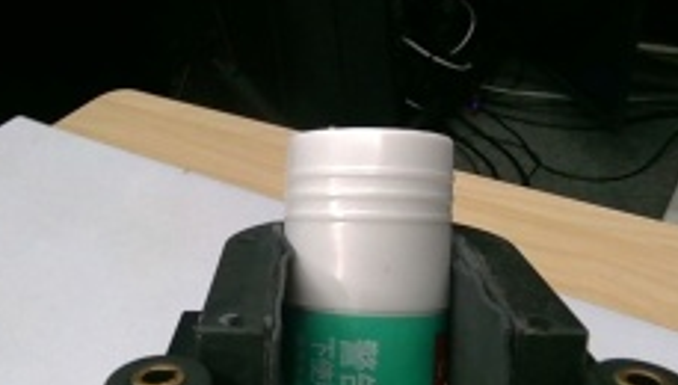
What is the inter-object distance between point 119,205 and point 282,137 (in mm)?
134

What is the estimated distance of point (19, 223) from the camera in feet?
1.329

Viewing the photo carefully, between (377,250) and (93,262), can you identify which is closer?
(377,250)

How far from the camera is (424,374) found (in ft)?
0.279

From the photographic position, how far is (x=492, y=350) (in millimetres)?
75

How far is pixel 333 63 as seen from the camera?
1356mm

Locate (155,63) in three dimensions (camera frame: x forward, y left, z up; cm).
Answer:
(127.4, 36.6, 25.6)

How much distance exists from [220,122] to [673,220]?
1032mm

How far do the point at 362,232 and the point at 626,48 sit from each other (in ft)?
4.645

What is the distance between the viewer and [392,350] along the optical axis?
0.083 metres

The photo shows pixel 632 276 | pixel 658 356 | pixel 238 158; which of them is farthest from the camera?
pixel 238 158

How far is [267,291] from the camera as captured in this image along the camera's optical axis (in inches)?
3.02

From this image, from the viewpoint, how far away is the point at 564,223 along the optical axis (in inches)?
14.73

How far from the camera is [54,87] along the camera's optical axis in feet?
3.301

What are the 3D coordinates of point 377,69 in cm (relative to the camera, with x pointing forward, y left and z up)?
(132.2, -7.5, 24.6)

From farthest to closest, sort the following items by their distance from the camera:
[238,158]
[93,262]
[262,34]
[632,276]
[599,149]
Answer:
1. [599,149]
2. [262,34]
3. [238,158]
4. [93,262]
5. [632,276]

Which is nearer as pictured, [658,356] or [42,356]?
[658,356]

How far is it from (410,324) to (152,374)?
0.035 m

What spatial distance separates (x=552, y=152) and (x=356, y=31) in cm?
55.2

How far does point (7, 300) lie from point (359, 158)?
330 millimetres

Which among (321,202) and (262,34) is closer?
(321,202)

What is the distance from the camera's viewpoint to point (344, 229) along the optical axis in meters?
0.086

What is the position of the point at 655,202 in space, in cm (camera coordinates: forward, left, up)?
(133.7, -63.6, -2.2)
